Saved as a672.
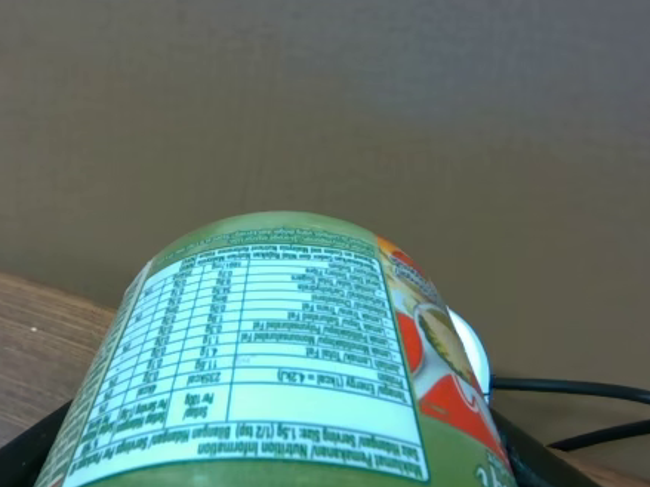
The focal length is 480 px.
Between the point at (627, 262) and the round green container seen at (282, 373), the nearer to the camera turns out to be the round green container seen at (282, 373).
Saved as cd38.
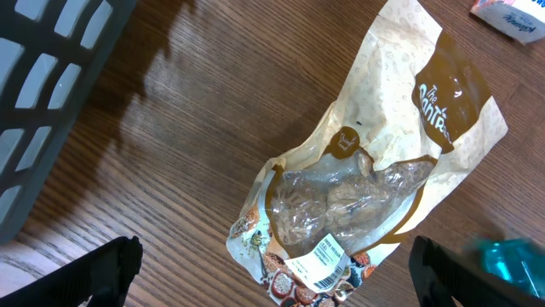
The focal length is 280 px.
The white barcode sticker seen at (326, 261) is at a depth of 7.6 inches.
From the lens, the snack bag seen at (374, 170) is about 7.2 inches away.
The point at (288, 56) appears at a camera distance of 8.0 inches.
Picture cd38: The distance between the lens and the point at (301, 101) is 8.2 inches.
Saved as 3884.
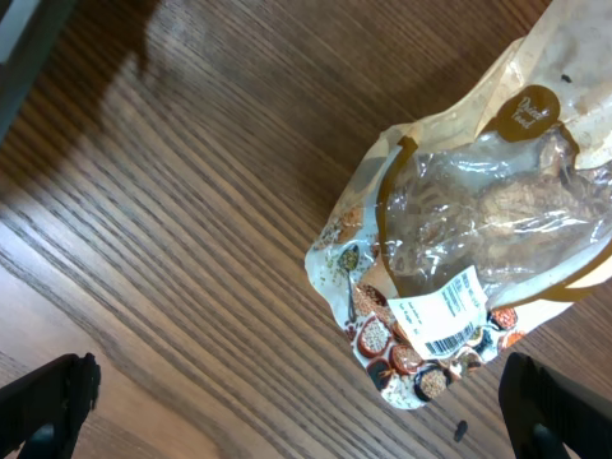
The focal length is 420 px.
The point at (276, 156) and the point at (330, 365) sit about 4.3 inches from each other.
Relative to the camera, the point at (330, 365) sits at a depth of 8.3 inches.
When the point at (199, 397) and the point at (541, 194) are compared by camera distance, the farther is the point at (199, 397).
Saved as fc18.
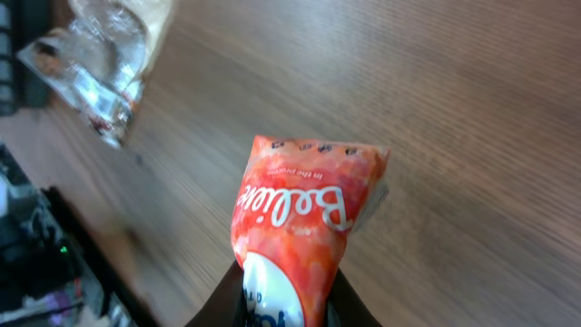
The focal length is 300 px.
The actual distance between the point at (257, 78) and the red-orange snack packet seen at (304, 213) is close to 6.9 inches.
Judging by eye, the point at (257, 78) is 9.0 inches from the camera.
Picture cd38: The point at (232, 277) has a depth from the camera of 8.4 inches.
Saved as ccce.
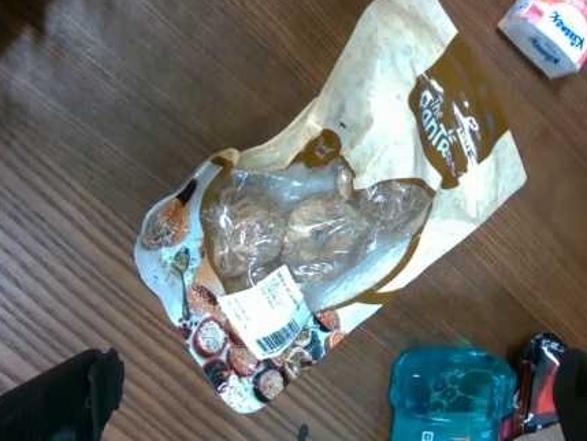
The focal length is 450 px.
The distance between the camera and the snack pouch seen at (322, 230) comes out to 8.7 inches.
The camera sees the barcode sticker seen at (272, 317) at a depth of 9.0 inches.
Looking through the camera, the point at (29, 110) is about 8.8 inches away.
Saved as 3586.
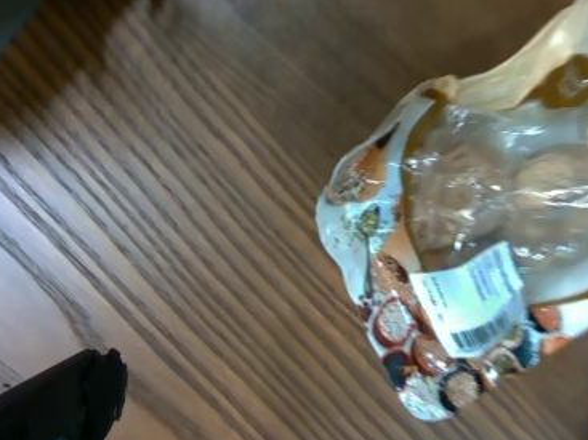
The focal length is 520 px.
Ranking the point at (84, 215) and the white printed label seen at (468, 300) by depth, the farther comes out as the point at (84, 215).
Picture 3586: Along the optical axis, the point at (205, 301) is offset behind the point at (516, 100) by 1.8 inches.
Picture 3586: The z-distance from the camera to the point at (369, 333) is 7.9 inches.
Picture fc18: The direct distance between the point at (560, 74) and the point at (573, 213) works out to 2.5 inches.
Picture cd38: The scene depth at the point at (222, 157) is 8.1 inches.
